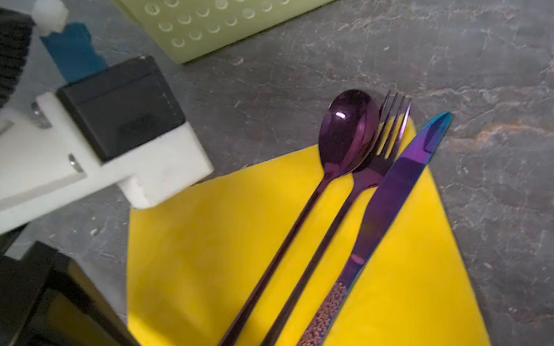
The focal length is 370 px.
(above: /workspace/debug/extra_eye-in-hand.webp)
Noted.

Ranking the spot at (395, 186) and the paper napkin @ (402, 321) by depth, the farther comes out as the spot at (395, 186).
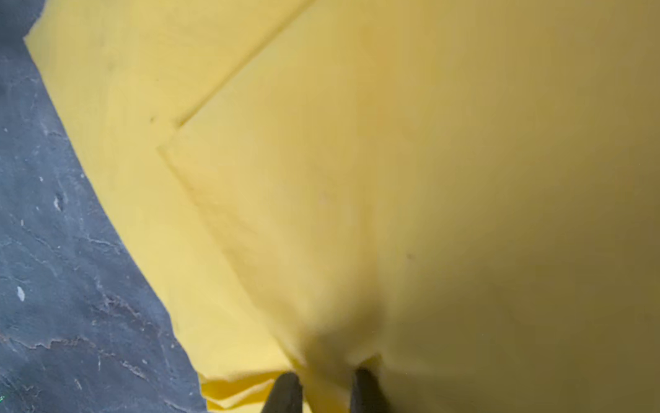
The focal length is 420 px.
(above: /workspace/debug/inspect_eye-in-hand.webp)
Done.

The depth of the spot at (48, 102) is 12.8 centimeters.
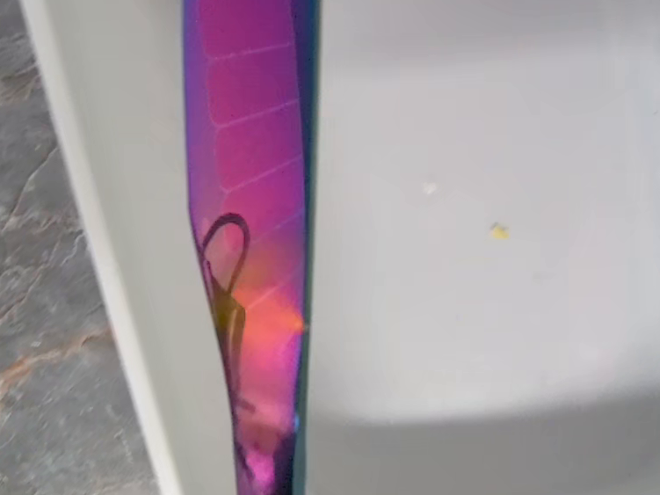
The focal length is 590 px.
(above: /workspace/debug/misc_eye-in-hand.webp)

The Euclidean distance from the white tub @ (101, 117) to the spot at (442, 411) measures 13.7 centimeters.
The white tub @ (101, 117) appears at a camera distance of 13.0 centimeters.
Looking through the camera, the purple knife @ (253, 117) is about 7.2 centimeters away.
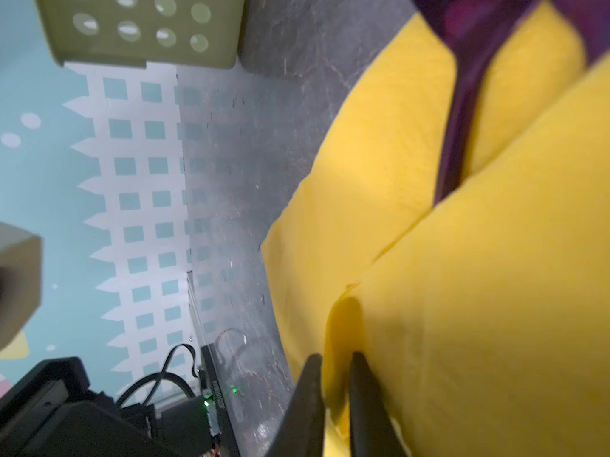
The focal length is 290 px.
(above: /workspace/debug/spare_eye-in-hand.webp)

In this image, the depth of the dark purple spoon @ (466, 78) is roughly 4.9 centimeters.
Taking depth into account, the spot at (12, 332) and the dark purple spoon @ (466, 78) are 12.7 centimeters apart.
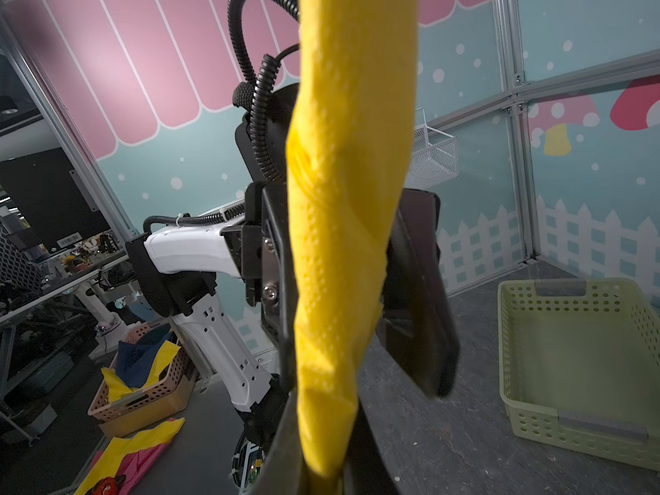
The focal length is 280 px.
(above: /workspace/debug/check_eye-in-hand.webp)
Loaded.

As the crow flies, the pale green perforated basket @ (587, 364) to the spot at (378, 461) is 63.1 centimeters.
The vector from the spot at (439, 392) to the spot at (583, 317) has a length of 69.9 centimeters.
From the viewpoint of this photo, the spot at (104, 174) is 64.7 centimeters away.
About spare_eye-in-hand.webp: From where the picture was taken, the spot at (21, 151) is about 47.8 centimeters away.
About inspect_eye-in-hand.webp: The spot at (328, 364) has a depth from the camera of 9.9 centimeters.
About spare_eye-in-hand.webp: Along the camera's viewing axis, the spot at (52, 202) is 51.4 centimeters out.
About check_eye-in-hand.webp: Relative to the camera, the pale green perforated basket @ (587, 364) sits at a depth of 49.4 centimeters.
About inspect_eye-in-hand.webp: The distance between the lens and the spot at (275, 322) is 10.3 centimeters.
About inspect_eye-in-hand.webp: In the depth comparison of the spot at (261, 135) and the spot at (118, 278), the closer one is the spot at (261, 135).
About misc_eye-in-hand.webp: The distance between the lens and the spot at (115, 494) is 21.2 centimeters.
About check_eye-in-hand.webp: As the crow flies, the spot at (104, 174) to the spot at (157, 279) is 45.7 centimeters.
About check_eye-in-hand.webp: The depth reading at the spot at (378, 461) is 6.2 centimeters.
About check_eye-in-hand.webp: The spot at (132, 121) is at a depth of 62.1 centimeters.
